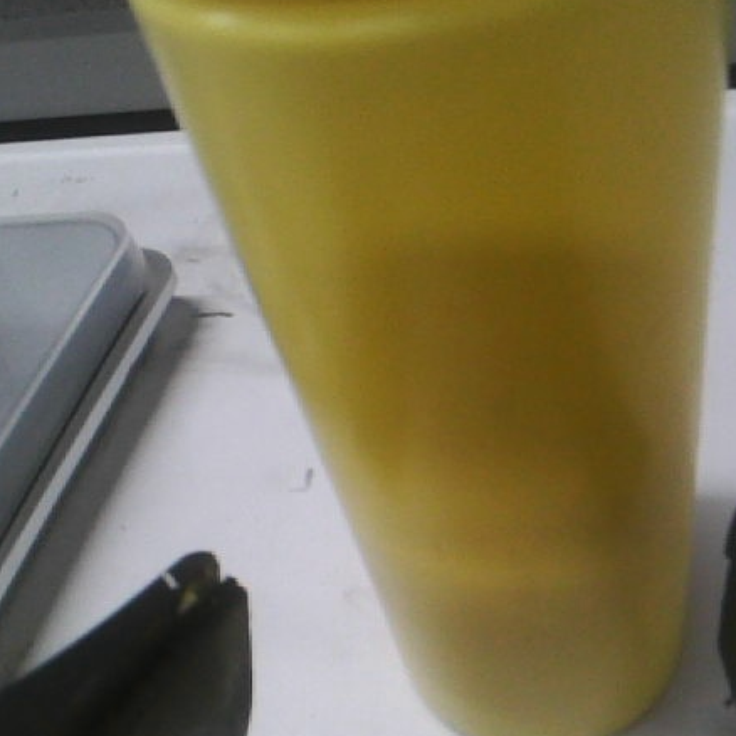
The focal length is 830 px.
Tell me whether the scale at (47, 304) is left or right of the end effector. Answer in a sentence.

That's left.

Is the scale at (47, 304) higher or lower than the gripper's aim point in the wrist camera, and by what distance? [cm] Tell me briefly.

Approximately 0.8 centimetres up.

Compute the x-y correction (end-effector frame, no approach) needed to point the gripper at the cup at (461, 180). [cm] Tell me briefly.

Roughly 0.3 centimetres to the left and 6.1 centimetres up.

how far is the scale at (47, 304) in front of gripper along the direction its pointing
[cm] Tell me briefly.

12.8 centimetres.

